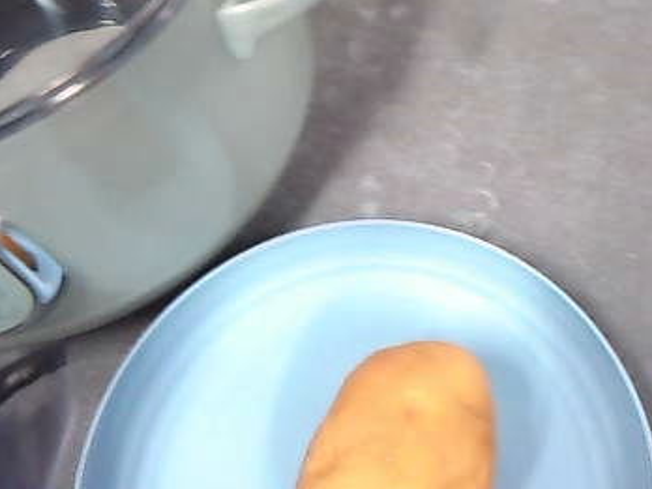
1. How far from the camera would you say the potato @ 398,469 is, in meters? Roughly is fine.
0.26 meters
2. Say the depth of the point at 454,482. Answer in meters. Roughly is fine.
0.26 meters
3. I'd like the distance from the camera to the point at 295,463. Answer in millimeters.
320 millimeters
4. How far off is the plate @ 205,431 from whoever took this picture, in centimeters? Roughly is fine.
33 centimeters
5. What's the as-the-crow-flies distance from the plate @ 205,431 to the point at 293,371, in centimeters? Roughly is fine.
4 centimeters
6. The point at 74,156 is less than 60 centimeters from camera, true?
Yes
